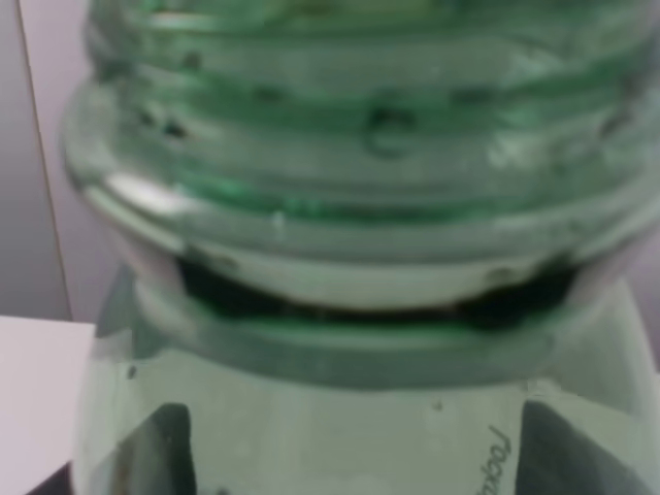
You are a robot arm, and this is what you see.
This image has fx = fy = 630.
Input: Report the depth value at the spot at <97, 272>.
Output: 53.5 cm
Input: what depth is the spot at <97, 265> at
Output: 53.2 cm
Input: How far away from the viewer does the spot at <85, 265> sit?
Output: 53.3 cm
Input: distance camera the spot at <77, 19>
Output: 45.7 cm
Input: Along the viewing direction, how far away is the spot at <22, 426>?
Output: 34.9 cm
